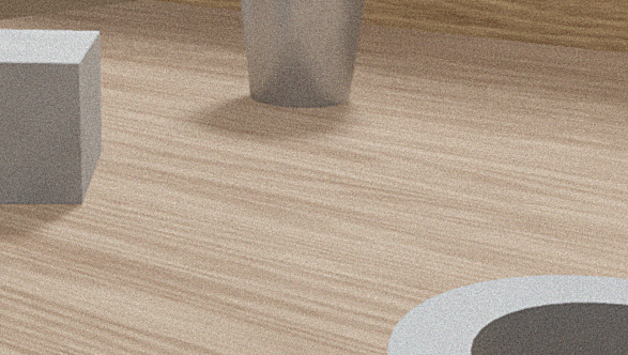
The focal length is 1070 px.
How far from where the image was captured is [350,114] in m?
0.591

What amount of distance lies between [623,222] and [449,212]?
0.067 metres

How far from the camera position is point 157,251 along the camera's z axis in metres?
0.373

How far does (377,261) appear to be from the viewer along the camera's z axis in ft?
1.219

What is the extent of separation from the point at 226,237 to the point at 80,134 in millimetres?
74

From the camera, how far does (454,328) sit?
260 millimetres

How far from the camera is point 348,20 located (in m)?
0.595

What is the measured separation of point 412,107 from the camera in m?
0.615

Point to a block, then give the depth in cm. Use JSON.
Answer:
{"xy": [30, 117], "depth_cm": 40.9}

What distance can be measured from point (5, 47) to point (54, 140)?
0.163 feet

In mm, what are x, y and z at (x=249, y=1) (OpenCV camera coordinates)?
(-36, -98, 595)

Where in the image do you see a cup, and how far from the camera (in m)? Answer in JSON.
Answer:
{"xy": [303, 2], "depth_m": 0.579}

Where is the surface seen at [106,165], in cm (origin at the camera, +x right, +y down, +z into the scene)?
(-9.3, -0.5, 47.7)

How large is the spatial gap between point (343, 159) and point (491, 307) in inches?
9.10

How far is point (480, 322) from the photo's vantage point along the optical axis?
0.265 m

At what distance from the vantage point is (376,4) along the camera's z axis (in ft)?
3.039
